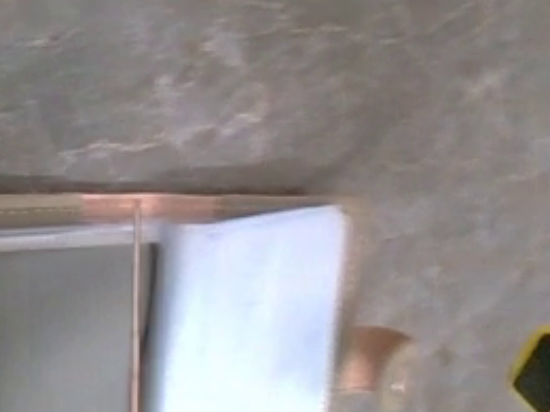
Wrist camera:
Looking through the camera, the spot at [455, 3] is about eleven inches away.
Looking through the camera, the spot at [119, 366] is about seven inches away.
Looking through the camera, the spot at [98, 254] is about seven inches away.
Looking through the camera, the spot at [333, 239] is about nine inches away.
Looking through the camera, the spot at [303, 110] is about nine inches away.
